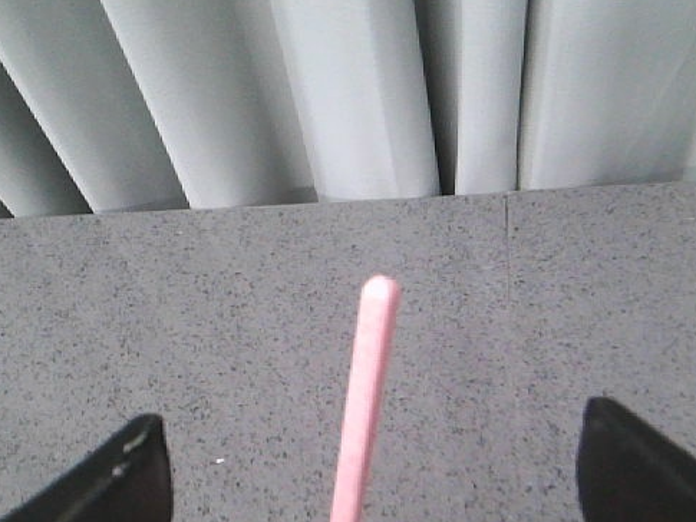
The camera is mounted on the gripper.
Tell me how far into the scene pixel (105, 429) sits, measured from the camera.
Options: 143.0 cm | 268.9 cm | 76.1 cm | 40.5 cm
40.5 cm
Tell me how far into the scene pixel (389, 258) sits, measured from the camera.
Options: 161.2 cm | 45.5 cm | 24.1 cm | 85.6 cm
45.5 cm
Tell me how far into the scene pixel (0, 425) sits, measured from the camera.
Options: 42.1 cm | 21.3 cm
42.1 cm
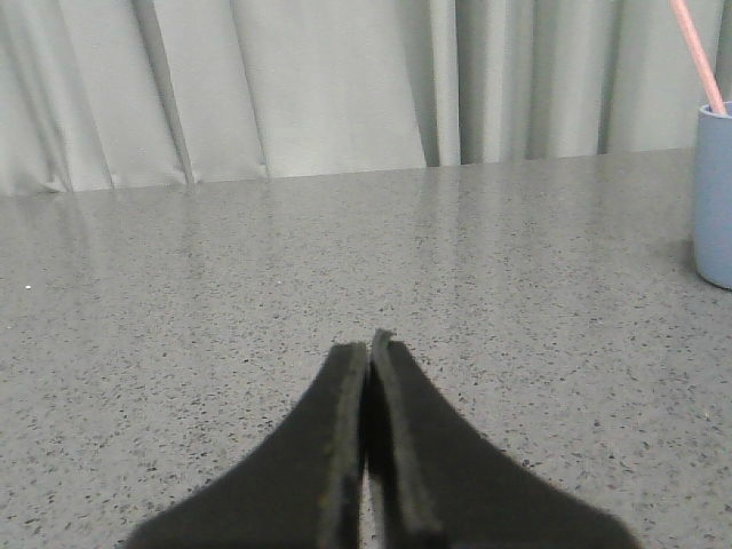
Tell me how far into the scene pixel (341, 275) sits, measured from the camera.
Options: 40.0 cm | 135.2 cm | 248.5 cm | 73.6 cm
40.0 cm
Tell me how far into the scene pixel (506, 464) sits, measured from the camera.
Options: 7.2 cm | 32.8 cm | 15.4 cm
7.2 cm
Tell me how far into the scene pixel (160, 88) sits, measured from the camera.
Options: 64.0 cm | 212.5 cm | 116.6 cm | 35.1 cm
64.0 cm
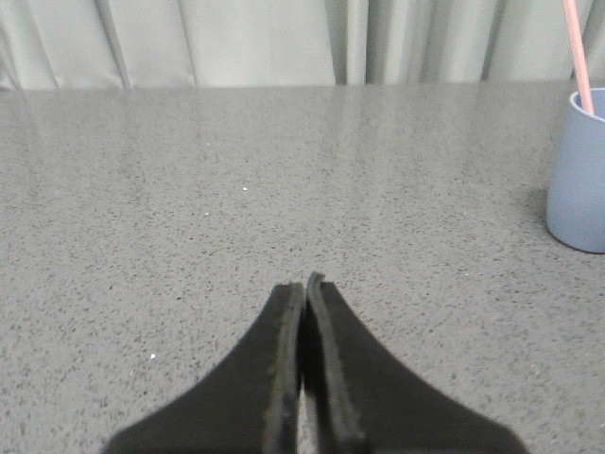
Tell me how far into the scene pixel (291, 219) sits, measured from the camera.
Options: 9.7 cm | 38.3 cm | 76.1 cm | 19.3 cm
38.3 cm
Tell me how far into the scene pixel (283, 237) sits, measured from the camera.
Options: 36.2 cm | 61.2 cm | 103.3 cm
36.2 cm
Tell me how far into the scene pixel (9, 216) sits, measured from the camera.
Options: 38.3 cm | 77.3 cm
38.3 cm
